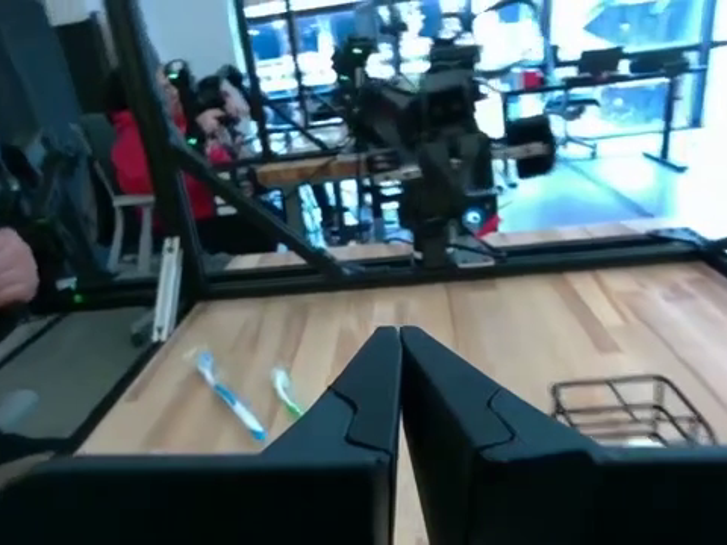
Depth check: which is nearer the camera, the surface at x=364, y=368 or the surface at x=685, y=90?
The surface at x=364, y=368.
Depth estimate for the surface at x=390, y=261, please.
759 millimetres.
How far does the camera sit from the surface at x=167, y=330?
662 millimetres.
